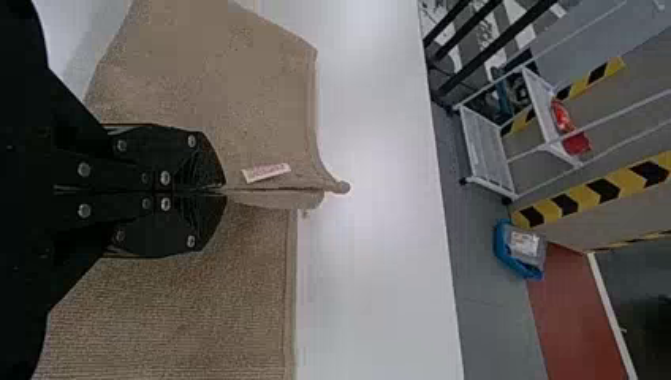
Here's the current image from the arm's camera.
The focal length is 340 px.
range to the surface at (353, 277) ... 0.320 m
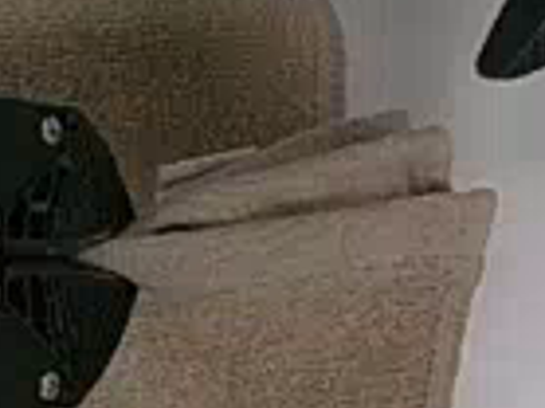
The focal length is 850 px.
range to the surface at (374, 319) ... 0.260 m
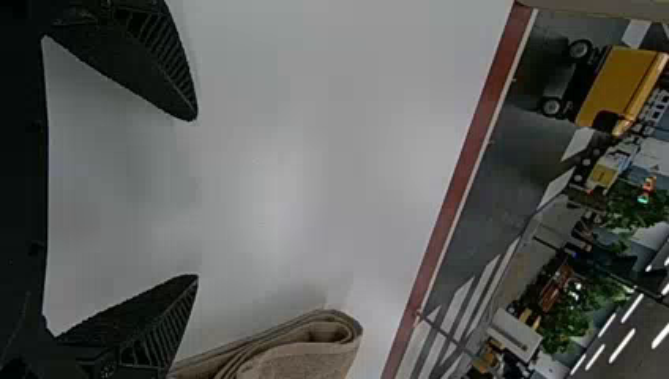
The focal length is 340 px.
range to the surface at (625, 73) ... 2.943 m
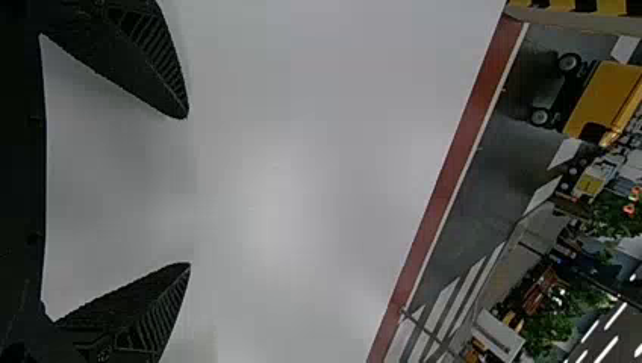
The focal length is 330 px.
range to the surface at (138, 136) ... 0.168 m
